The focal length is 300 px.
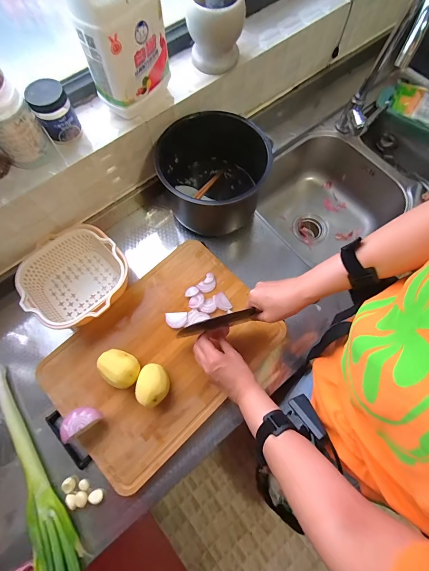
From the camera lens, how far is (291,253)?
0.722 m

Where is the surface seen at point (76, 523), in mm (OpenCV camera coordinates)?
(-242, 419, 526)

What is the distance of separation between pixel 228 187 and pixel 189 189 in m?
0.100

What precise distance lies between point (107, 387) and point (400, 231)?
0.570m

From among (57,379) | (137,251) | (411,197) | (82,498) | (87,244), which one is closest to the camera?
(82,498)

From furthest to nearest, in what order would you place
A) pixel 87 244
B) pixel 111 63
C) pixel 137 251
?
1. pixel 137 251
2. pixel 87 244
3. pixel 111 63

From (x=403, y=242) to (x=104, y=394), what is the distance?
0.575m

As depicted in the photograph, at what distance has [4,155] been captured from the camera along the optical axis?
0.539 metres

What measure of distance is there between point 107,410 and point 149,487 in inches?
6.30

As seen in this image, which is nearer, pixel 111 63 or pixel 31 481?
pixel 111 63

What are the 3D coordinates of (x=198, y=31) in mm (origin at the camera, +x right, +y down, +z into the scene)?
(-31, -483, 557)

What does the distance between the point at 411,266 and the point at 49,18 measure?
2.527ft

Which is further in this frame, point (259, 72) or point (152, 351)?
point (259, 72)

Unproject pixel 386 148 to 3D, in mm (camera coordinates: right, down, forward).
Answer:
(578, -460, 985)

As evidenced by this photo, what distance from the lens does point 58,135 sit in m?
0.552

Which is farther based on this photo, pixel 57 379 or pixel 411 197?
pixel 411 197

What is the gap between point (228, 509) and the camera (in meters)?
1.150

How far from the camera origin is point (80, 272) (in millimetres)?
684

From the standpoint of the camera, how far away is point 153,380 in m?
0.550

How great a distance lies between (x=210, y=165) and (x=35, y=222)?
0.424 metres

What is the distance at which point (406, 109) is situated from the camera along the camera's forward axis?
34.46 inches

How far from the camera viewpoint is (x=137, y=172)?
0.682 metres

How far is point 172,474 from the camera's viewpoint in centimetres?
56.6
